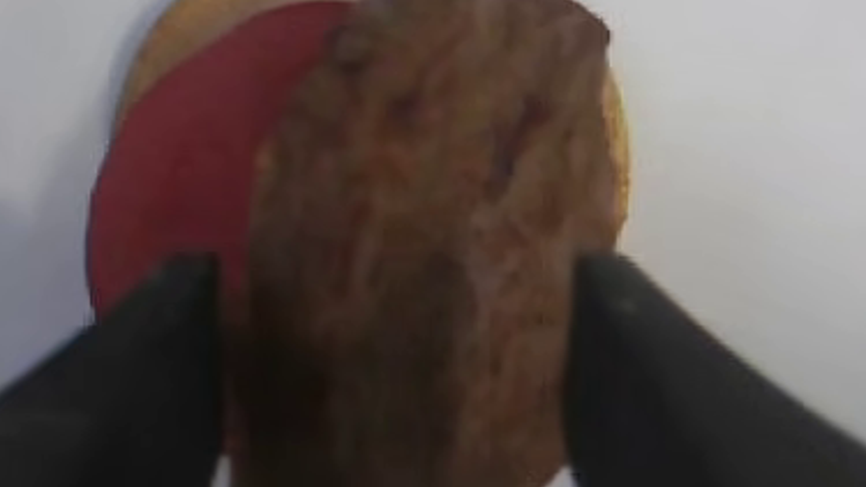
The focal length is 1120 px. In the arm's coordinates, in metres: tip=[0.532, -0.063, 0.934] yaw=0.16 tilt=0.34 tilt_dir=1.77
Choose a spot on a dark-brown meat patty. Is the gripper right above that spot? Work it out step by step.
Dark-brown meat patty: at (421, 280)
Spot straight below the gripper: (399, 337)
Error right in the picture ≈ 0.002 m
Error up in the picture ≈ 0.007 m
Picture right, in the arm's axes = (cos(yaw), sin(yaw)) = (cos(0.16), sin(0.16)) = (0.987, 0.159)
Picture up, in the arm's axes = (-sin(yaw), cos(yaw)) = (-0.159, 0.987)
Move = error right × picture right + error up × picture up = 0.002 × (0.987, 0.159) + 0.007 × (-0.159, 0.987) = (0.001, 0.007) m
New position = tip + move = (0.532, -0.063) + (0.001, 0.007) = (0.533, -0.056) m
Distance to move = √(0.001² + 0.007²) = 0.007 m
Lined up (within 0.02 m)? 0.007 < 0.02, so yes
